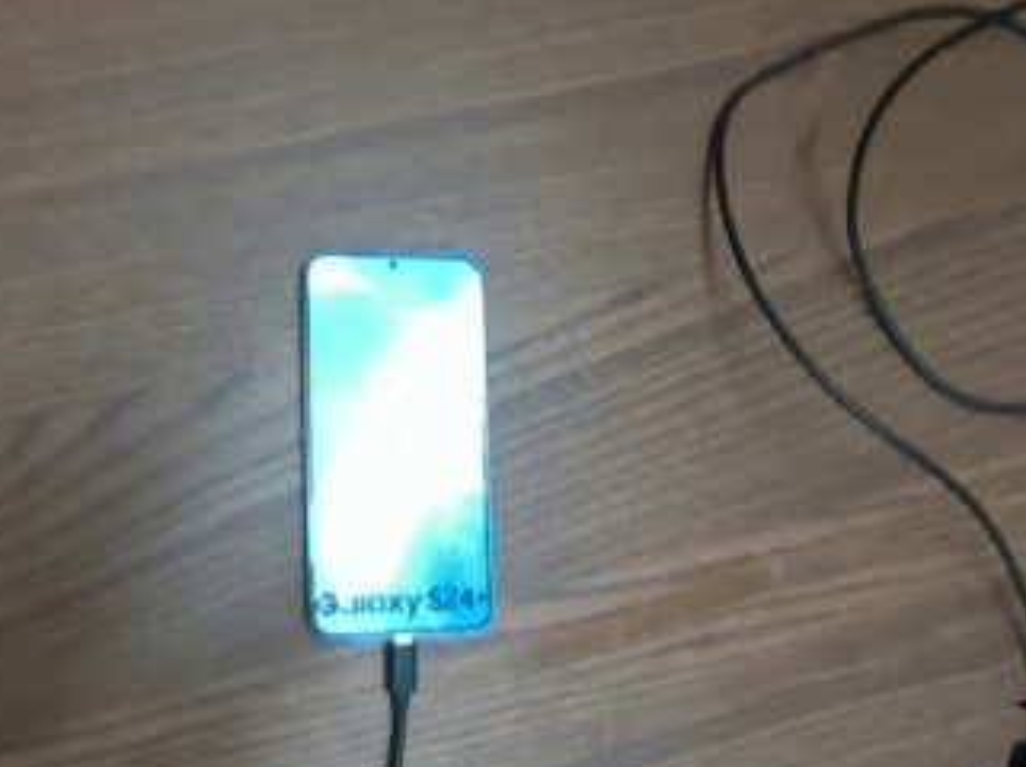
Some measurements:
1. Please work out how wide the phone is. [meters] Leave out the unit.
0.076
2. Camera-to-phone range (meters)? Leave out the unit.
0.426
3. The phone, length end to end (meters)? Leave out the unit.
0.157
